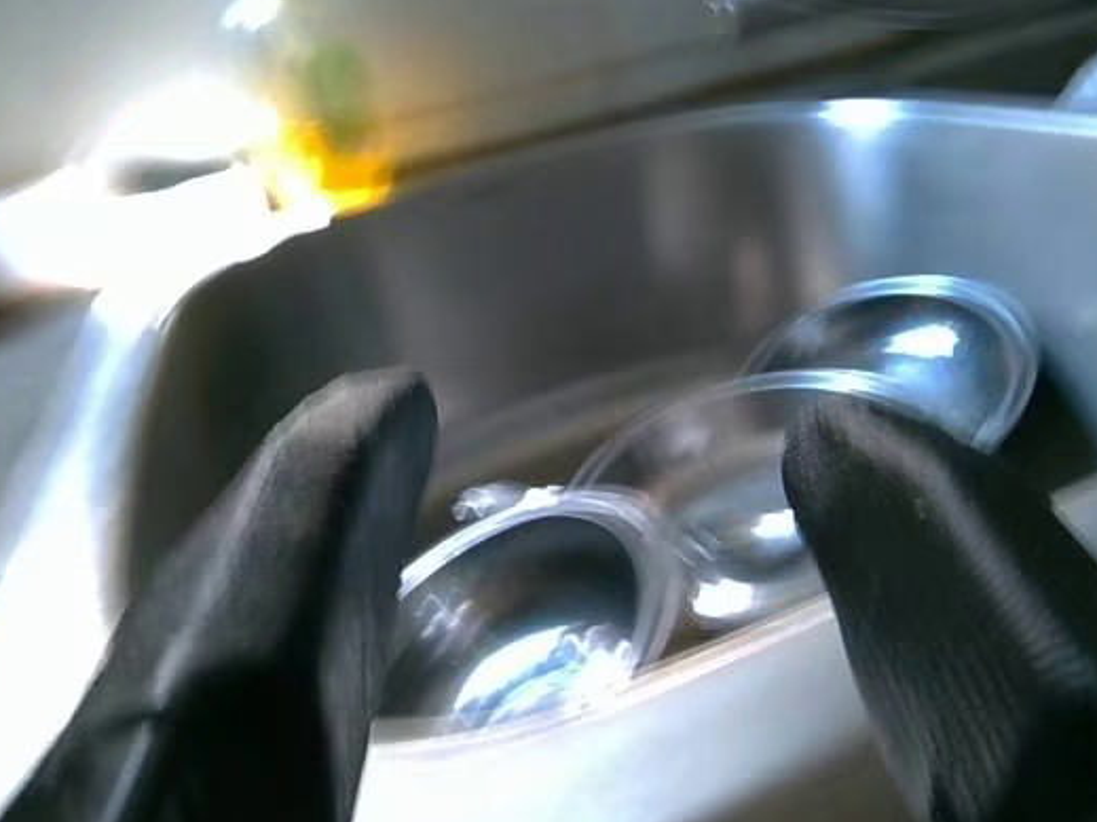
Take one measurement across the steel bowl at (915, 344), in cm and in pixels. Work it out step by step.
Physical span ≈ 13.3 cm
Opposite edges: (809, 311), (1035, 382)
Span in pixels = √((1035 - 809)² + (382 - 311)²) = 237 px
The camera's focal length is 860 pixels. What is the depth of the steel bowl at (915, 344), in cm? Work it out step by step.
Distance from the camera = focal length · physical span / span in pixels = 860 · 13.3 / 237 = 48.3 cm
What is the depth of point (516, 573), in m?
0.373
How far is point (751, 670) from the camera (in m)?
0.140
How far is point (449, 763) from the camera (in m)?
0.134
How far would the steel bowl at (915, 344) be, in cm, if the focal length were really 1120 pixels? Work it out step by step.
Distance from the camera = focal length · physical span / span in pixels = 1120 · 13.3 / 237 = 62.9 cm
